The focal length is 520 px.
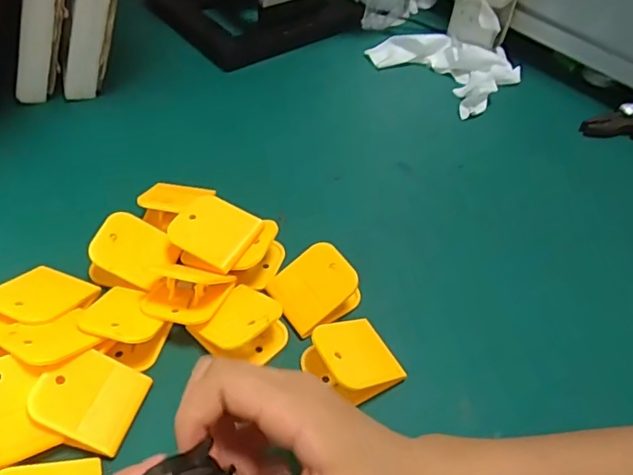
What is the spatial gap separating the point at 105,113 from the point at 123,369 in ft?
0.96

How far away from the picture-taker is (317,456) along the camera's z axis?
0.698ft

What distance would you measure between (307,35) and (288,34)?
0.074 ft

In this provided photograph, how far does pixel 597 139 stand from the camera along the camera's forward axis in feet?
1.67

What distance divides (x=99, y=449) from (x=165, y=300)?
0.10 meters

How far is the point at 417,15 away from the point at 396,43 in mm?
111

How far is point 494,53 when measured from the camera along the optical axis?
56.9 centimetres

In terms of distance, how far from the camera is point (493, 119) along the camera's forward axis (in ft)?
1.70

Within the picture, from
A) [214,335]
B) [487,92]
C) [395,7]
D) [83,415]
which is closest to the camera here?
[83,415]

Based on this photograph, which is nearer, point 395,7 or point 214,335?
point 214,335

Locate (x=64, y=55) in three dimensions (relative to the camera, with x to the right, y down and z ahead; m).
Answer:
(-0.223, -0.161, 0.463)

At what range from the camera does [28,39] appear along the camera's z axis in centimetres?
44.5

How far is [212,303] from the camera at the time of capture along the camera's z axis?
34.0 cm

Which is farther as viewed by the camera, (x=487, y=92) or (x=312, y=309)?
(x=487, y=92)

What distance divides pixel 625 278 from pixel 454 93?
248mm

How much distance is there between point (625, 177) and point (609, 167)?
19 millimetres

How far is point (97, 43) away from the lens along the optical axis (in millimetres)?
462

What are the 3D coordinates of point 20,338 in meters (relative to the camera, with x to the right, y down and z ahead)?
(-0.168, 0.057, 0.297)

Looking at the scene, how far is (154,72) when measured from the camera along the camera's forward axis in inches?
20.72

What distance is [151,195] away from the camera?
1.261 ft

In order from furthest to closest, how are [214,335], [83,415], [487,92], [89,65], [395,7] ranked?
[395,7], [487,92], [89,65], [214,335], [83,415]

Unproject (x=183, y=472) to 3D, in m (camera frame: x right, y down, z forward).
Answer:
(-0.052, 0.093, 0.207)
